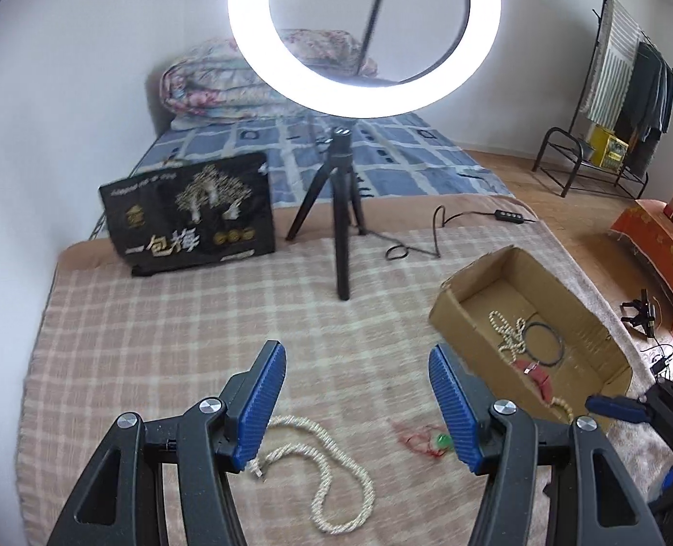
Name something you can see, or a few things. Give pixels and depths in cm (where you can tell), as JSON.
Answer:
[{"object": "black tripod", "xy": [341, 219], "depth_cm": 33.8}, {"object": "black printed bag", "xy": [194, 214], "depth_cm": 34.3}, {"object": "twisted white pearl necklace", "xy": [326, 479]}]

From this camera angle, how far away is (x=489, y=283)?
38.5cm

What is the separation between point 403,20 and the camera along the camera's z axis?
3.446 feet

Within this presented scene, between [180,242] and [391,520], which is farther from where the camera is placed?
[180,242]

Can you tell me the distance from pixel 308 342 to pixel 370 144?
641 millimetres

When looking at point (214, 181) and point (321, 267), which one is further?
point (321, 267)

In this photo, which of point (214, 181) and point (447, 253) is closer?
point (214, 181)

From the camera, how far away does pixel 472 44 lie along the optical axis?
0.685 feet

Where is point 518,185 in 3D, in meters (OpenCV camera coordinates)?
(1.017, -0.496, 1.402)

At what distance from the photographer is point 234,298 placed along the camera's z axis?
0.356 metres

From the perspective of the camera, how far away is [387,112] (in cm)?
27.0

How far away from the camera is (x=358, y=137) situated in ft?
2.622

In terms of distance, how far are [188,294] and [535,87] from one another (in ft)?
7.128

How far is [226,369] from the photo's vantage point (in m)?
0.288

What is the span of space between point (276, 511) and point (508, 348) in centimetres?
31.1

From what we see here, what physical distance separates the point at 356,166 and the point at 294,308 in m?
0.438

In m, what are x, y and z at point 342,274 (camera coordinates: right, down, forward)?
(0.007, 0.001, 0.366)

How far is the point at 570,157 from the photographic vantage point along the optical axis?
1288mm
